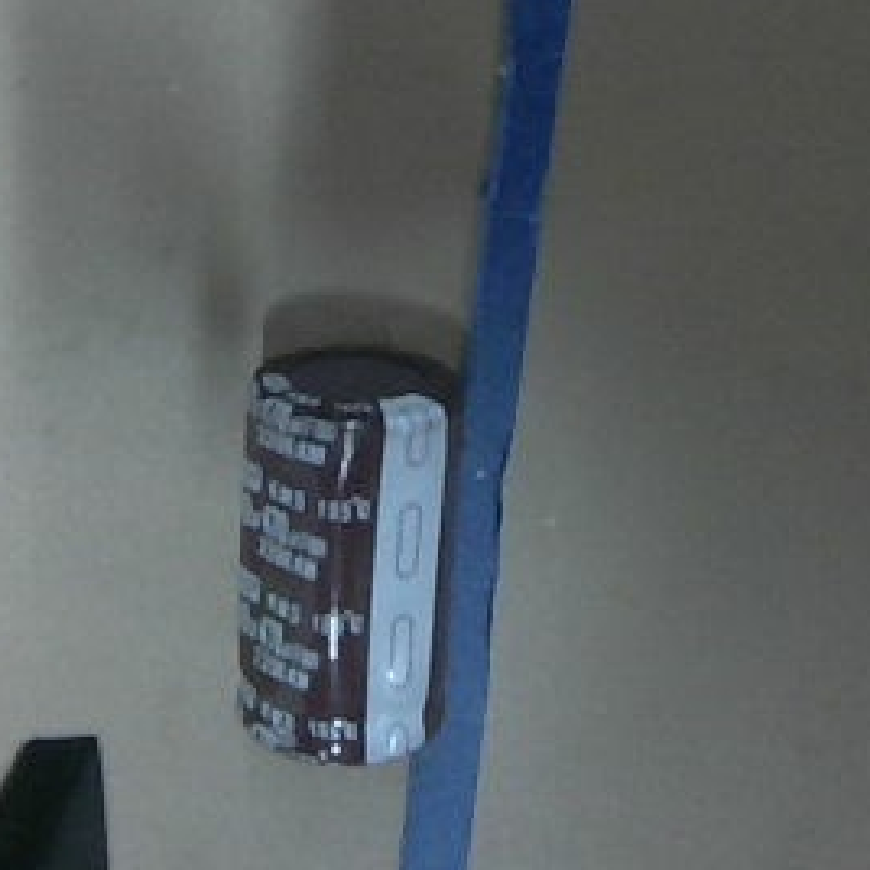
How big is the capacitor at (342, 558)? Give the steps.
Physical size ≈ 5.6 cm
Endpoints: (331, 760), (355, 348)
Size in pixels = √((355 − 331)² + (760 − 348)²) = 413 px
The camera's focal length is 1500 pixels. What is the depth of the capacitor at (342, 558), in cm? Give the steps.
Depth = focal length × physical size / size in pixels = 1500 × 5.6 / 413 = 20.3 cm
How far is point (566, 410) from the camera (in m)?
0.225
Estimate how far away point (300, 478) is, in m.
0.198
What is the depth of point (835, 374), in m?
0.223
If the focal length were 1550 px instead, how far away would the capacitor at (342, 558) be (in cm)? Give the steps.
Depth = focal length × physical size / size in pixels = 1550 × 5.6 / 413 = 21.0 cm
